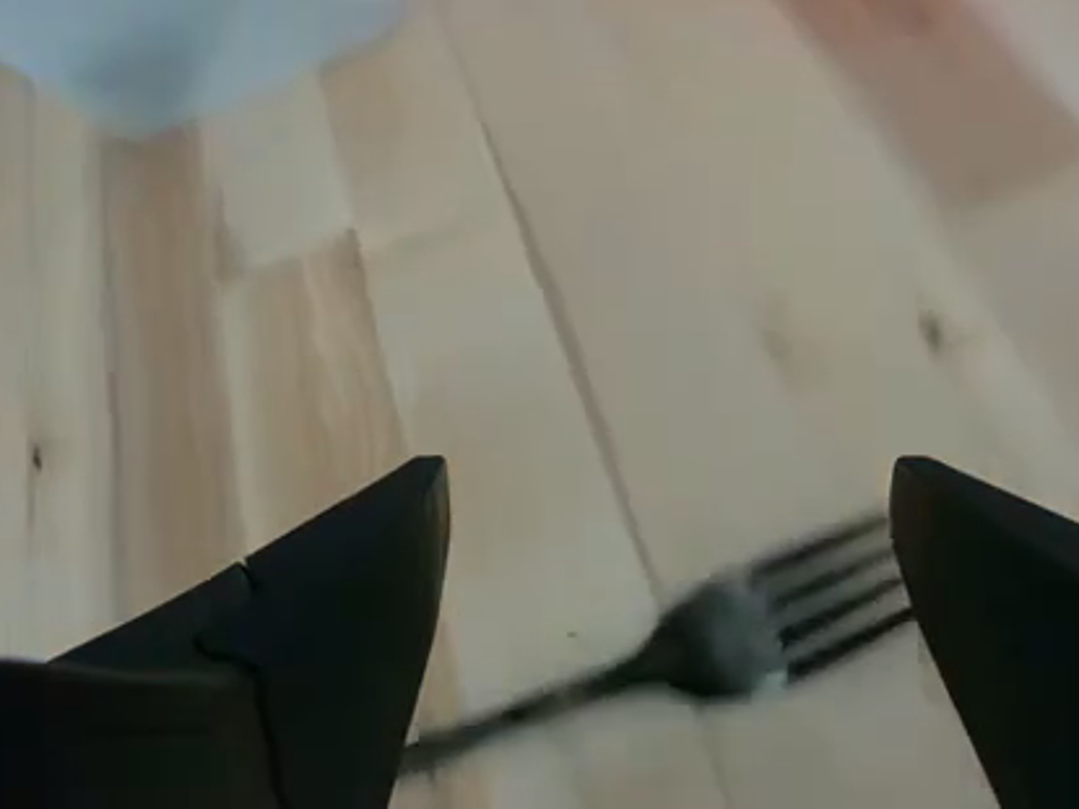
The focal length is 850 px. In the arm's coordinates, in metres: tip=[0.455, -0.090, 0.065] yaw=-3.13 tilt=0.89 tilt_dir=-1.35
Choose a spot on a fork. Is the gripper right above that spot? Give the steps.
Fork: at (729, 638)
Where the gripper would land: (728, 609)
Offset right in the image ≈ 0.000 m
Offset up in the image ≈ -0.006 m
Image right, in the arm's axes = (cos(yaw), sin(yaw)) = (cos(-3.13), sin(-3.13)) = (-1.000, -0.012)
Image up, in the arm's axes = (-sin(yaw), cos(yaw)) = (0.012, -1.000)
Move = offset right × image right + offset up × image up = 0.000 × (-1.000, -0.012) + (-0.006) × (0.012, -1.000) = (0.000, 0.006) m
Target = tip + move = (0.455, -0.090) + (0.000, 0.006) = (0.455, -0.084) m
Distance to move = √(0.000² + 0.006²) = 0.006 m
Lined up (within 0.02 m)? 0.006 < 0.02, so yes
